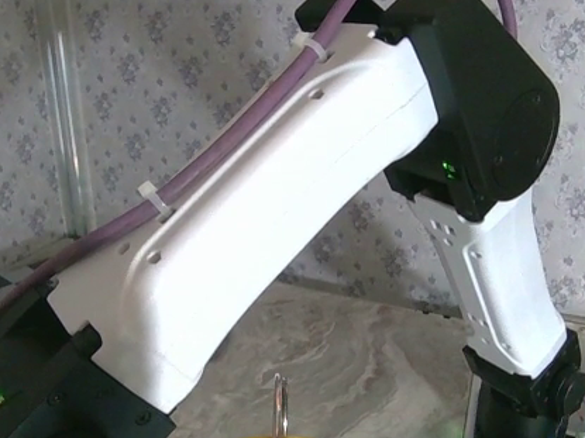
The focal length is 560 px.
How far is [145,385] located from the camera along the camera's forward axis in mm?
206

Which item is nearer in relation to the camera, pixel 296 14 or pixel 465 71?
pixel 465 71

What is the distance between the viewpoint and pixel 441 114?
26.3 cm

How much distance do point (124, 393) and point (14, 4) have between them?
859 millimetres

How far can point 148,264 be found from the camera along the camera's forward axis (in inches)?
8.38

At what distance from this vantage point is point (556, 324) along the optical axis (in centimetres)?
42.9

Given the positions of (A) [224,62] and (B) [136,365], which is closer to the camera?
(B) [136,365]

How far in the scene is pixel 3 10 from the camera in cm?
84.7

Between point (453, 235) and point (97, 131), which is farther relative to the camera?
point (97, 131)

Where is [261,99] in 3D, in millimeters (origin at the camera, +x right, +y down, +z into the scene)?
(-14, -52, 247)

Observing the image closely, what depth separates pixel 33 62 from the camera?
914mm

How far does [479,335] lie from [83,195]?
0.81 m

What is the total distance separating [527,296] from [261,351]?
14.13 inches

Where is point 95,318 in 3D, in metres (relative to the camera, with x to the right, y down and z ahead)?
(-0.076, 0.038, 0.206)

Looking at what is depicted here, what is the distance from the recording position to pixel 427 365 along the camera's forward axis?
2.146 feet

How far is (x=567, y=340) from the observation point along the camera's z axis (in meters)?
0.45

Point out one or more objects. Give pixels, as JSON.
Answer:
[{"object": "ring", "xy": [281, 407]}]

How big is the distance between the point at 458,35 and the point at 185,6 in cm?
69.8
